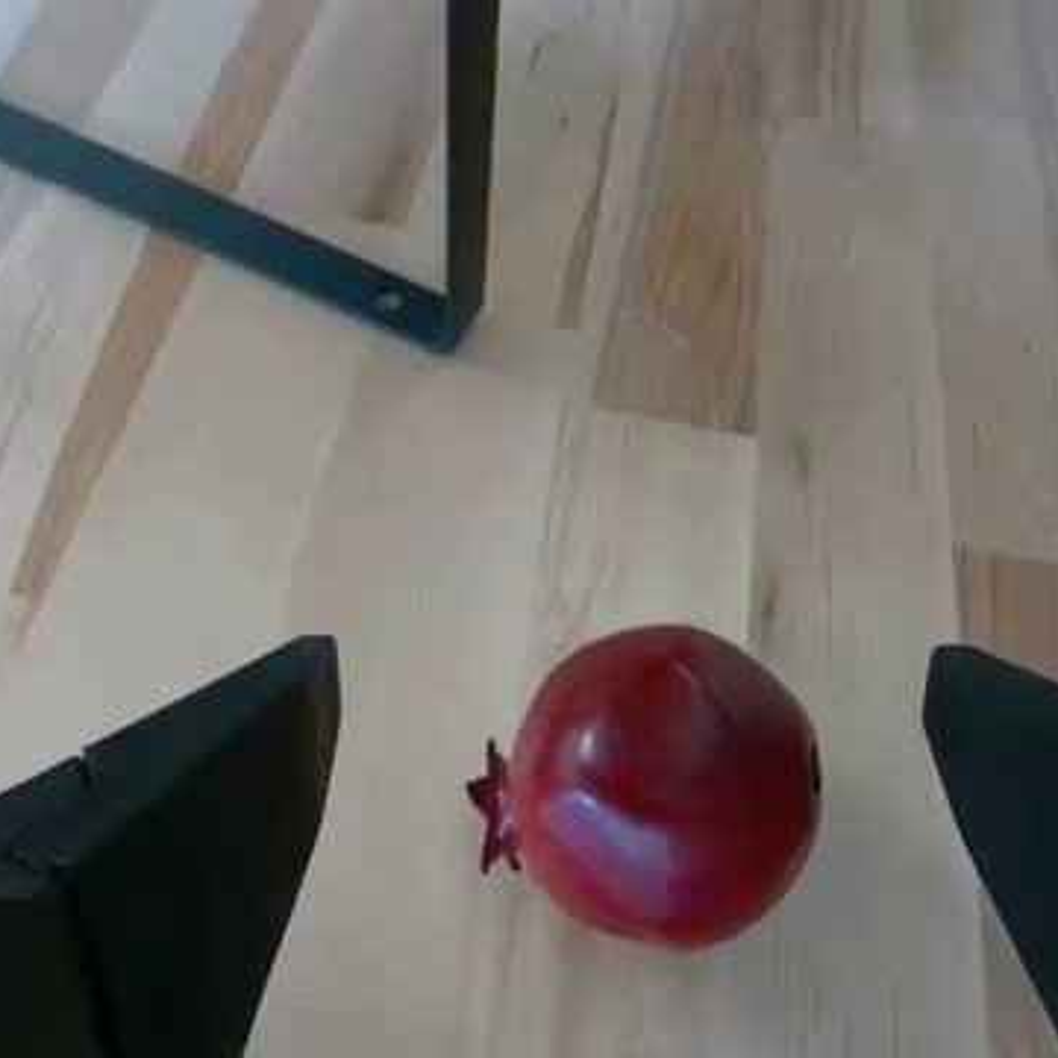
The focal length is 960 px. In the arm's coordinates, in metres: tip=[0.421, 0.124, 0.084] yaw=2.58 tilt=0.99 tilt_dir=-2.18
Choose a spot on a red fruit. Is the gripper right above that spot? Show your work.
Red fruit: at (650, 794)
Where the gripper would land: (616, 792)
Gap right in the picture ≈ 0.005 m
Gap up in the picture ≈ 0.000 m
Picture right, in the arm's axes = (cos(yaw), sin(yaw)) = (cos(2.58), sin(2.58)) = (-0.846, 0.533)
Picture up, in the arm's axes = (-sin(yaw), cos(yaw)) = (-0.533, -0.846)
Move = gap right × picture right + gap up × picture up = 0.005 × (-0.846, 0.533) + 0.000 × (-0.533, -0.846) = (-0.004, 0.003) m
Target = tip + move = (0.421, 0.124) + (-0.004, 0.003) = (0.417, 0.127) m
Length of the move = √((-0.004)² + 0.003²) = 0.005 m
Lined up (within 0.02 m)? 0.005 < 0.02, so yes
